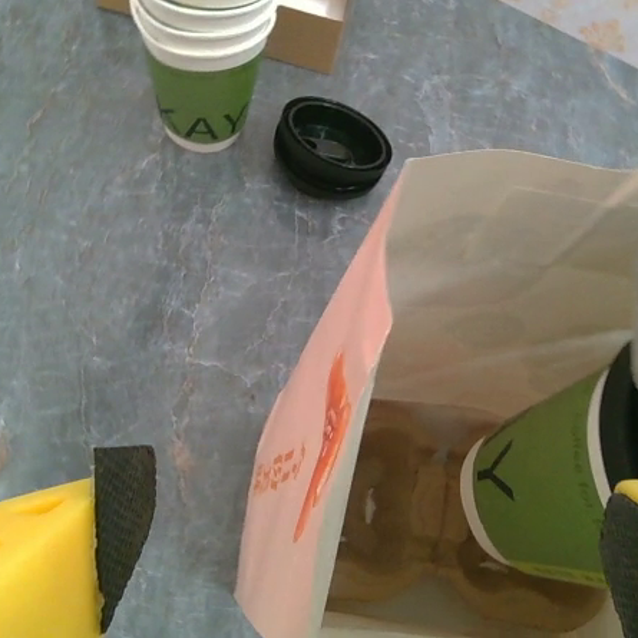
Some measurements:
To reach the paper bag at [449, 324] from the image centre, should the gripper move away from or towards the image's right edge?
towards
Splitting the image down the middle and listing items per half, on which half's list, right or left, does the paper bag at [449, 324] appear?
right
